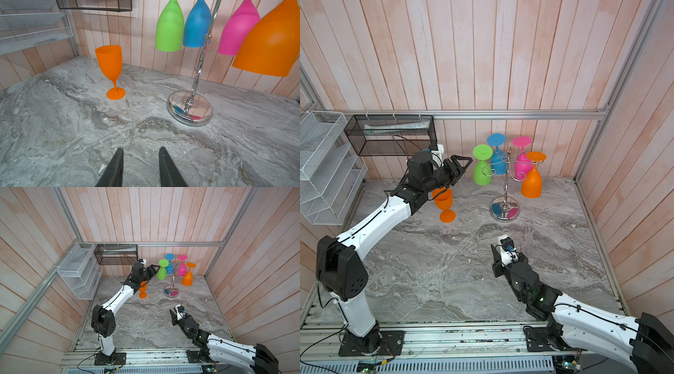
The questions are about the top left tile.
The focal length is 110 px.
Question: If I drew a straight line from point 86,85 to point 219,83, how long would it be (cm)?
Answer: 60.4 centimeters.

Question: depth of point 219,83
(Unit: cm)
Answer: 54.7 centimeters.

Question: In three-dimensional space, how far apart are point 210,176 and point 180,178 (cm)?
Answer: 25.4 centimeters.

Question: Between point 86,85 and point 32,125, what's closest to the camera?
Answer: Point 32,125.

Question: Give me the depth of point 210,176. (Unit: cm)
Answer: 25.9 centimeters.

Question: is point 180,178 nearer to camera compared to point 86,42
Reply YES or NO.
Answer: YES.

